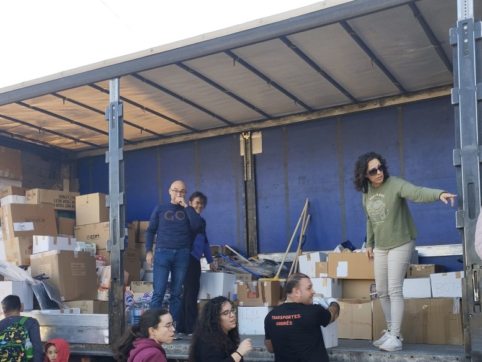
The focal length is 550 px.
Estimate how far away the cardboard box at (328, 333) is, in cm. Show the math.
Edges: (331, 323), (331, 348)
Actual span ≈ 19.6 cm
Apparent span = 348 − 323 = 25 px
Depth = focal length × actual span ÷ apparent span = 550 × 19.6 ÷ 25 = 431.2 cm
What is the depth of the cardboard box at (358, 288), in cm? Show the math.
Edges: (341, 289), (375, 289)
Actual span ≈ 34.2 cm
Apparent span = 375 − 341 = 34 px
Depth = focal length × actual span ÷ apparent span = 550 × 34.2 ÷ 34 = 553.2 cm
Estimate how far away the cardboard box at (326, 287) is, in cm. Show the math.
Edges: (313, 287), (341, 287)
Actual span ≈ 28.6 cm
Apparent span = 341 − 313 = 28 px
Depth = focal length × actual span ÷ apparent span = 550 × 28.6 ÷ 28 = 561.8 cm
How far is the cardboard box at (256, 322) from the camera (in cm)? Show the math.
Edges: (237, 308), (272, 308)
Actual span ≈ 35.3 cm
Apparent span = 272 − 237 = 35 px
Depth = focal length × actual span ÷ apparent span = 550 × 35.3 ÷ 35 = 554.7 cm
